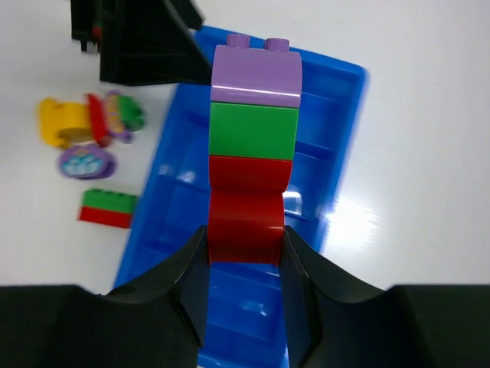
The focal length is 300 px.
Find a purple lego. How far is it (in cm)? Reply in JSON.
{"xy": [264, 76], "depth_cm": 10.7}
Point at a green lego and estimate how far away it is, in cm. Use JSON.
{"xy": [243, 130], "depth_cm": 11.1}
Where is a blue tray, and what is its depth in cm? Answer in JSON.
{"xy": [246, 335], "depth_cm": 37.5}
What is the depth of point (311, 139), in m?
0.396
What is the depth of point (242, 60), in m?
0.108
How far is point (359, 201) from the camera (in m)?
0.393
